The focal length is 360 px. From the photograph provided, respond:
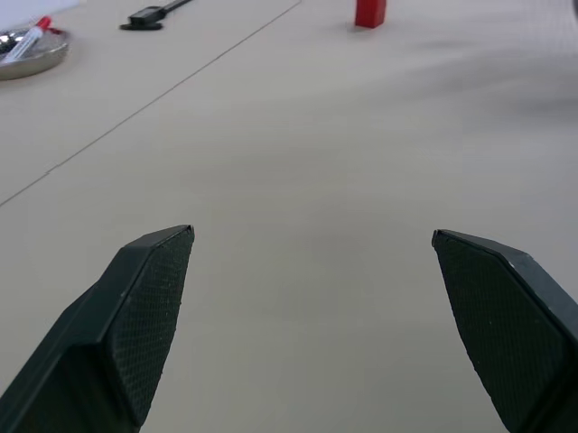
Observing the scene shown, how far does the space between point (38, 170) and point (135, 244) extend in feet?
0.967

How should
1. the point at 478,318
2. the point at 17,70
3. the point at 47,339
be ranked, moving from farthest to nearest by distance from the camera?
the point at 17,70 > the point at 478,318 > the point at 47,339

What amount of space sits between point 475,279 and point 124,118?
1.192 feet

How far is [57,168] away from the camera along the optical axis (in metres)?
0.305

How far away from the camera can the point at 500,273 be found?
0.071 meters

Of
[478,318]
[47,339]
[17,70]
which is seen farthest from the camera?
[17,70]

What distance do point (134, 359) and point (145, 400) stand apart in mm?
11

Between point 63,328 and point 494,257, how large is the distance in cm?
8.2

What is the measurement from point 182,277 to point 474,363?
0.073 meters

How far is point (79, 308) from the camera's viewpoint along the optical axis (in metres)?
0.061

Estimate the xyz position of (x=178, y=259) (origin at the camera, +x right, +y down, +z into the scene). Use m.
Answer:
(-0.028, 0.010, 0.089)

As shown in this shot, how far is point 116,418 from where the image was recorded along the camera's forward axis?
0.063 m

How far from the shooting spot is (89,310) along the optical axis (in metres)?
0.060

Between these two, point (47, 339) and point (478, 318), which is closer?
point (47, 339)

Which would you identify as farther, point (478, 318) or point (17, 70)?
point (17, 70)

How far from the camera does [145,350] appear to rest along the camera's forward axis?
0.069 m

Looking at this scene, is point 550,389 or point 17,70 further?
point 17,70

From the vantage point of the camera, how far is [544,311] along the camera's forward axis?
0.199 ft

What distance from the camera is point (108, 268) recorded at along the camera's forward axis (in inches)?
2.74

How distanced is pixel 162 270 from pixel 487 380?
73 mm

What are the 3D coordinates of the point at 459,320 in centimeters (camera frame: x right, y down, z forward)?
(4.2, 2.5, 8.7)

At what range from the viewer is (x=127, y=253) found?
0.074 metres

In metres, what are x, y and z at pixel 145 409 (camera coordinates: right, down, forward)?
(-0.028, 0.037, 0.068)
